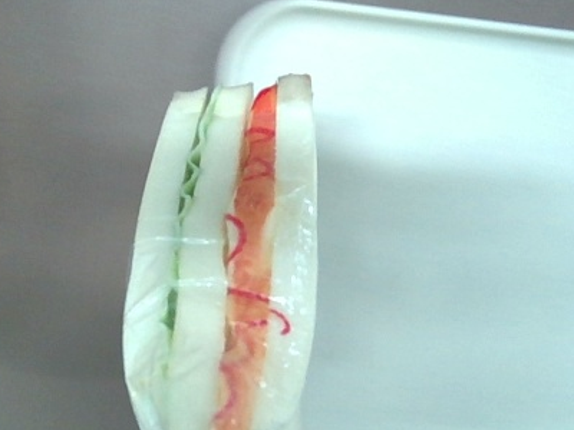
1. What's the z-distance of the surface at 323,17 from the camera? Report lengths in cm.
Estimated at 25.8 cm.
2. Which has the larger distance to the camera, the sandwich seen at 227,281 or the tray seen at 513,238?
Farther: the tray
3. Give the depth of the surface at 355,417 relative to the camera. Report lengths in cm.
Approximately 31.5 cm.
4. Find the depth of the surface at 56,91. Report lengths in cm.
Approximately 26.7 cm.
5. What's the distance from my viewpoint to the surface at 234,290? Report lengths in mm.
Approximately 127 mm.
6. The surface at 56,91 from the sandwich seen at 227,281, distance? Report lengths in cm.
They're about 18.6 cm apart.
